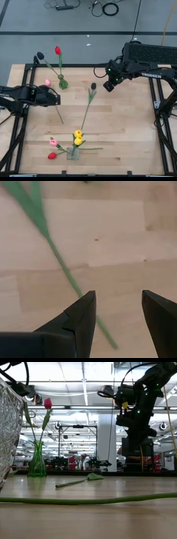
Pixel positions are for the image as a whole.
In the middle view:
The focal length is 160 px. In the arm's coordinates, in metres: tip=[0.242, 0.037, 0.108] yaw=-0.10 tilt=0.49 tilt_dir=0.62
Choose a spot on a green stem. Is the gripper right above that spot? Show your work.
Green stem: pixel (65, 270)
Where the gripper would land: (78, 282)
Error right in the image ≈ -0.018 m
Error up in the image ≈ 0.015 m
Image right, in the arm's axes = (cos(yaw), sin(yaw)) = (cos(-0.10), sin(-0.10)) = (0.995, -0.100)
Image up, in the arm's axes = (-sin(yaw), cos(yaw)) = (0.100, 0.995)
Move = error right × image right + error up × image up = -0.018 × (0.995, -0.100) + 0.015 × (0.100, 0.995) = (-0.016, 0.017) m
Target = tip + move = (0.242, 0.037) + (-0.016, 0.017) = (0.226, 0.054) m
Length of the move = √((-0.016)² + 0.017²) = 0.023 m
Lined up (within 0.02 m)? 0.023 ≥ 0.02, so no
